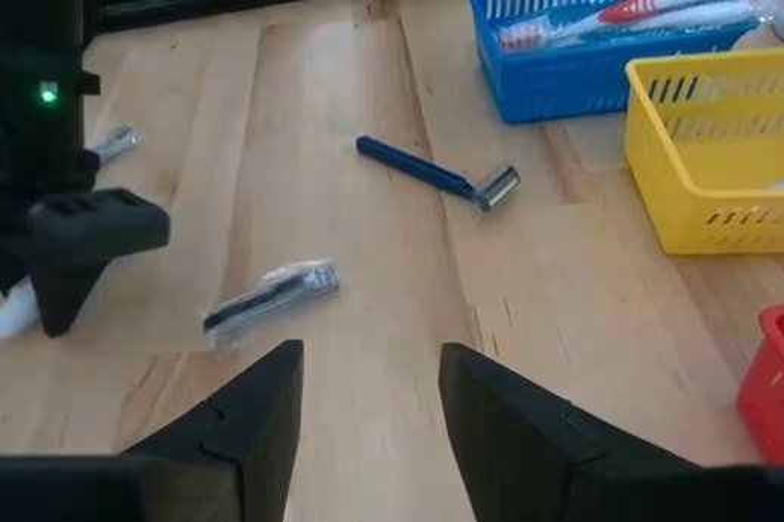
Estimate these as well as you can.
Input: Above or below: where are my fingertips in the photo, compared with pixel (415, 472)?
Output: above
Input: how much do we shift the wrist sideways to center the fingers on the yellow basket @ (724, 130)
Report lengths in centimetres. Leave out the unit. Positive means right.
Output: 23.0
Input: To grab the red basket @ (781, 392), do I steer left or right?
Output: right
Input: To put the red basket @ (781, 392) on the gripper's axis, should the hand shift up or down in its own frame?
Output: down
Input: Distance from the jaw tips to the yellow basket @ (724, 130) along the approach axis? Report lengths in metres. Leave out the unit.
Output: 0.217
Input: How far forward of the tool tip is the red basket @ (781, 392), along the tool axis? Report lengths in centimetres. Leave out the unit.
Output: 5.7
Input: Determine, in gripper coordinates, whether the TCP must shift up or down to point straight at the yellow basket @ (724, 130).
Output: up
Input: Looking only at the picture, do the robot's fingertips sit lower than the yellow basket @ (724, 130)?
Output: yes
